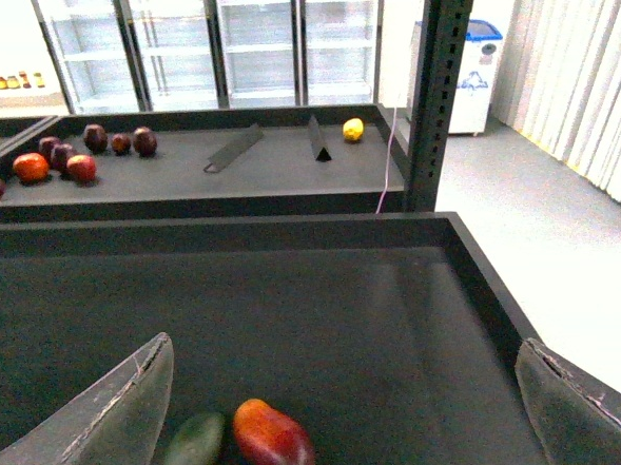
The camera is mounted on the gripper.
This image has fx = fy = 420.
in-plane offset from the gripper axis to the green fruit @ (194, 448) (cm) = 13.6 to the left and 34.2 down
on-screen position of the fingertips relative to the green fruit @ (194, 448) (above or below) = above
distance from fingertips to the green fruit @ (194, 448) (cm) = 42.7
